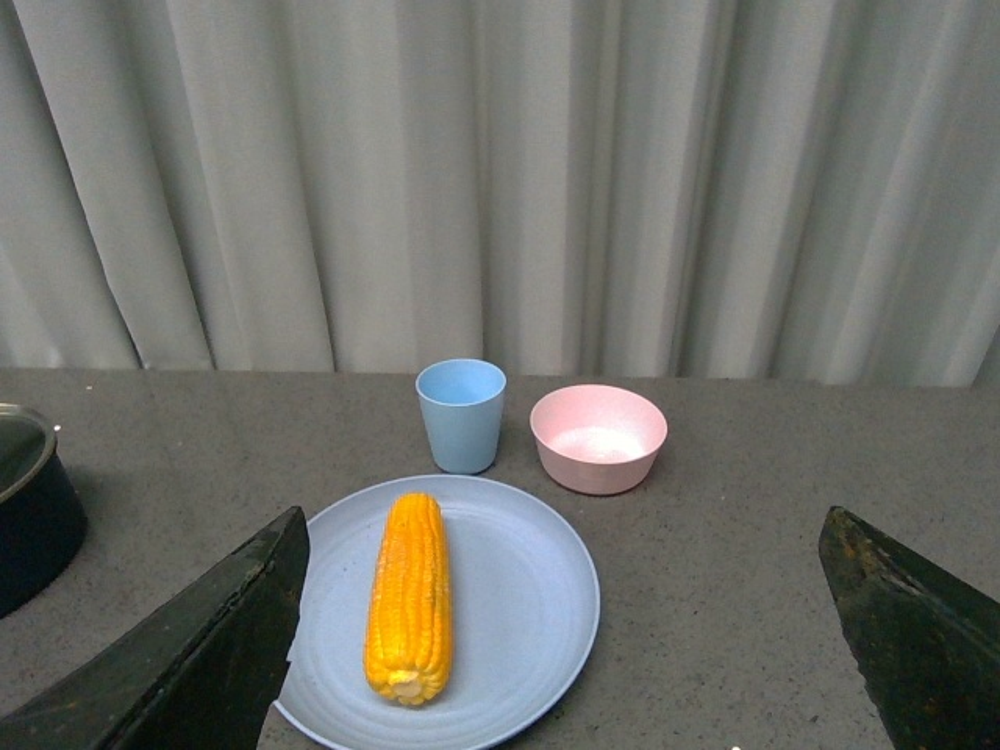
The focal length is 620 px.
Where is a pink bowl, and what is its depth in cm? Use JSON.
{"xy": [599, 433], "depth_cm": 59.4}
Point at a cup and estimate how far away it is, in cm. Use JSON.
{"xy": [460, 391], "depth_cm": 57.0}
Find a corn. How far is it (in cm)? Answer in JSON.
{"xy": [408, 639], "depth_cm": 34.9}
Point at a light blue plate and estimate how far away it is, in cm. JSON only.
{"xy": [525, 592], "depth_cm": 43.3}
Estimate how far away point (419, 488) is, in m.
0.503
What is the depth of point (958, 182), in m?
0.601
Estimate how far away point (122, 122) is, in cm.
57.4
